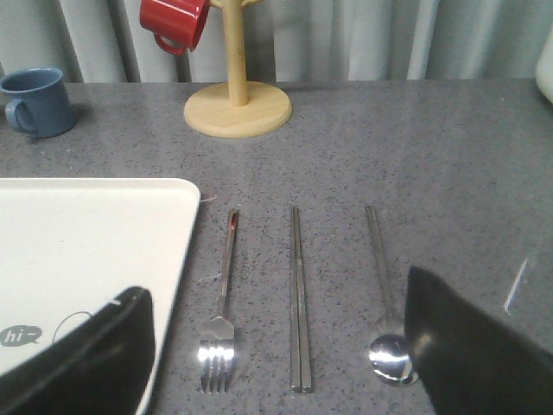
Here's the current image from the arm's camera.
For the spoon at <385, 299> to come late in a sideways sweep across the picture, which side should the sweep start on, left or right? Format: JSON
Answer: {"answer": "left"}
On which side of the fork at <224, 303>, left or right as the camera sees it, should a brace go so it doesn't tip when the gripper pushes it sideways? Format: JSON
Answer: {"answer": "left"}
Dragging the spoon at <385, 299> to the right in the image: away from the centre or toward the centre? Format: JSON
Answer: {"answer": "away from the centre"}
